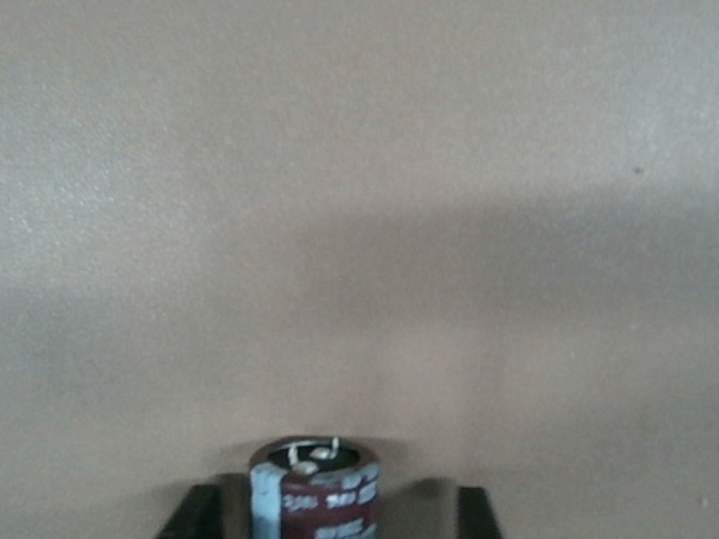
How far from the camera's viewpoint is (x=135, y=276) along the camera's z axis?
0.509ft

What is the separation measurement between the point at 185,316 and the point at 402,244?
57mm

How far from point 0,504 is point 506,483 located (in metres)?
0.131

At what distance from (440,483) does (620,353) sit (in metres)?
0.058

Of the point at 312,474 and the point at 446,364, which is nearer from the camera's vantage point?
the point at 312,474

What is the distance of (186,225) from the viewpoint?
0.154 metres

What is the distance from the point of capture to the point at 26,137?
153 millimetres

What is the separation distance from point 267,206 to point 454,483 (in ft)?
0.283

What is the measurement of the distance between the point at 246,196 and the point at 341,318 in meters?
0.038

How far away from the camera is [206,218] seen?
0.154 meters

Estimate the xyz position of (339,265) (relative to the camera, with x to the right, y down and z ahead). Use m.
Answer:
(-0.005, -0.001, 0.156)

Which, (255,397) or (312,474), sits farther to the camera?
(255,397)

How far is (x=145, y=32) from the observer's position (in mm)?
151

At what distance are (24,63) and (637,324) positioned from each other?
16.4 cm

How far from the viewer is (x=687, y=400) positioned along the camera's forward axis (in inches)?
6.27

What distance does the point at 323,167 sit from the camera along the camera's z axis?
0.505 ft

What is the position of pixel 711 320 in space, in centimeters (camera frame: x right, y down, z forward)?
(9.2, 1.3, 15.8)

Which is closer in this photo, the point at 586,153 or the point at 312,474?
the point at 312,474

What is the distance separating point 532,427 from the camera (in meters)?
0.159

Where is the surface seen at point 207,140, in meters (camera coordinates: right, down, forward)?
(-0.037, -0.031, 0.153)

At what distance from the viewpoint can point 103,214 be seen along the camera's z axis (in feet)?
0.506
